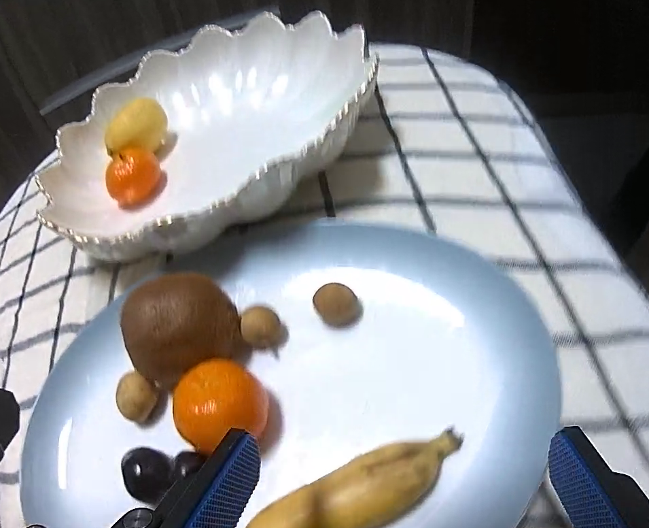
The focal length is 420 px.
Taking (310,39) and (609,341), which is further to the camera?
(310,39)

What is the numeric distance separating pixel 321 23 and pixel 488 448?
0.36m

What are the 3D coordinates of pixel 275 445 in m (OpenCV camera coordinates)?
(-0.027, 0.088, 0.193)

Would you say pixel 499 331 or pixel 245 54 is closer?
pixel 499 331

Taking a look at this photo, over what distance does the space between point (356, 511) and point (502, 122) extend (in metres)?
0.31

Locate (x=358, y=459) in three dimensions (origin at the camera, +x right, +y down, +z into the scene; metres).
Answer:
(0.012, 0.081, 0.161)

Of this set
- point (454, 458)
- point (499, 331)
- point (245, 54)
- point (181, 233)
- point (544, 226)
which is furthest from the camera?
point (245, 54)

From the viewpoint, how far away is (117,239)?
227 mm

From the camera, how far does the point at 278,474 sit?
0.18m

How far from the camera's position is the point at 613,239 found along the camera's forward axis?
1.759ft

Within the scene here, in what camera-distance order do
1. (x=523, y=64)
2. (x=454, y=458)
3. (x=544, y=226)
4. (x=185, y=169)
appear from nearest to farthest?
1. (x=454, y=458)
2. (x=544, y=226)
3. (x=185, y=169)
4. (x=523, y=64)

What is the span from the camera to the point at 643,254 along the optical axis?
17.51 inches

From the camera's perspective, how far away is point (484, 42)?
766 millimetres

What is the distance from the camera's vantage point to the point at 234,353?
0.748 feet

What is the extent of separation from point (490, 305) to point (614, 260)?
0.10 metres

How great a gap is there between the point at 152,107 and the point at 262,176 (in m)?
0.20

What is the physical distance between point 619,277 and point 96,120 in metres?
0.45

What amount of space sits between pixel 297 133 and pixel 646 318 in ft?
0.95

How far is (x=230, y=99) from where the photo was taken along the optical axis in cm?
39.1

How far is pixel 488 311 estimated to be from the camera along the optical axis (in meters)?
0.20

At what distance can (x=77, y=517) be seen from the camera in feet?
0.59

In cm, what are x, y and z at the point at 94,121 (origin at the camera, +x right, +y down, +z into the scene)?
(-22.8, -14.2, 35.0)
